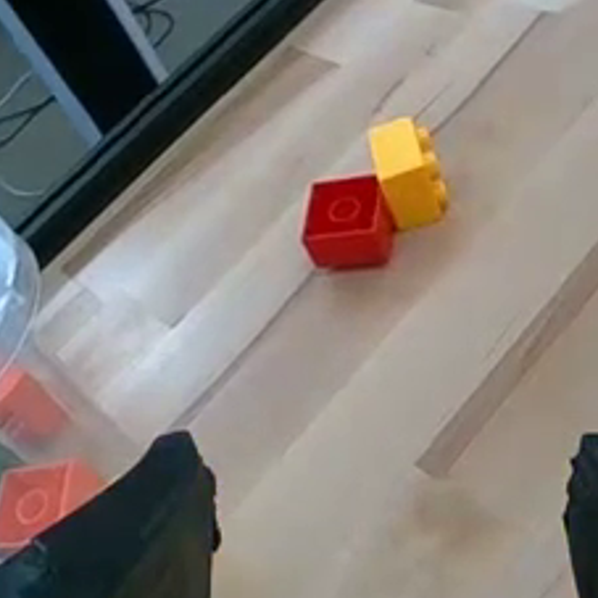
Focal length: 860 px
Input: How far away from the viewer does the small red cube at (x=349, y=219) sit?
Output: Close to 34.5 centimeters.
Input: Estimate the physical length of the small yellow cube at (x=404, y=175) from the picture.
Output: 4.5 centimeters.
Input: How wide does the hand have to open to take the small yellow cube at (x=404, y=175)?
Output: Something like 2.5 centimeters.
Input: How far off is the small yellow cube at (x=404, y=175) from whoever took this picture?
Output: It's about 33.6 centimeters away.
